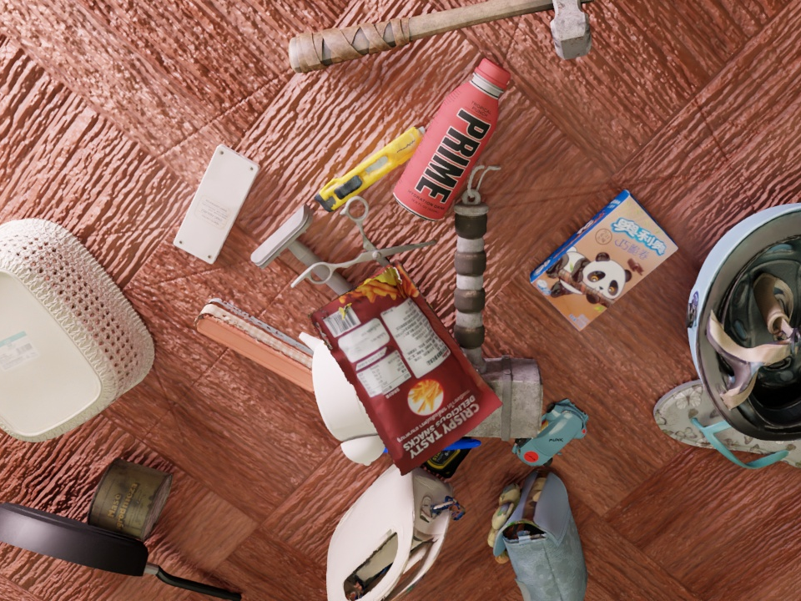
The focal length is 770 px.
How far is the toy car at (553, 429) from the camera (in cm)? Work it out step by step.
Opposite edges: (524, 463), (579, 409)
Real span ≈ 10.0 cm
Span in the image = √((579 − 524)² + (463 − 409)²) = 77 px
Distance from the camera = focal length × real span / span in the image = 770 × 10.0 / 77 = 100.0 cm
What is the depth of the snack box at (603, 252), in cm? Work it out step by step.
Opposite edges: (553, 305), (652, 218)
Real span ≈ 15.3 cm
Span in the image = √((652 − 553)² + (305 − 218)²) = 132 px
Distance from the camera = focal length × real span / span in the image = 770 × 15.3 / 132 = 89.2 cm
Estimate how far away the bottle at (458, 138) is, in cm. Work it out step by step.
Opposite edges: (497, 64), (414, 214)
Real span ≈ 18.4 cm
Span in the image = √((497 − 414)² + (214 − 64)²) = 171 px
Distance from the camera = focal length × real span / span in the image = 770 × 18.4 / 171 = 82.9 cm
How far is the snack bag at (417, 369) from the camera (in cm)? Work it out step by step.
Opposite edges: (354, 289), (455, 441)
Real span ≈ 19.9 cm
Span in the image = √((455 − 354)² + (441 − 289)²) = 182 px
Distance from the camera = focal length × real span / span in the image = 770 × 19.9 / 182 = 84.2 cm
